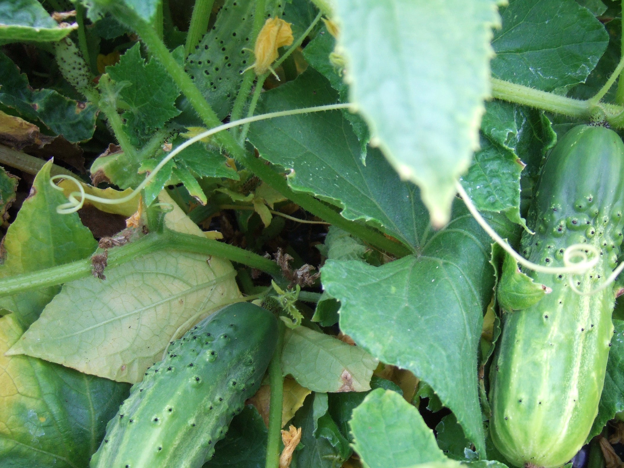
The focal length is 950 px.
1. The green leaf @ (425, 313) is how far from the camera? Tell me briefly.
About 35.2 centimetres.
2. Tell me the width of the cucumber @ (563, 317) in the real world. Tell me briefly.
I'd say 4.0 centimetres.
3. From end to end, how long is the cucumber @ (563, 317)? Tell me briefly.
Roughly 12.8 centimetres.
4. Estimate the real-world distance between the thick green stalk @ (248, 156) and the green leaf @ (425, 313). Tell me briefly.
Around 10.0 centimetres, point to point.
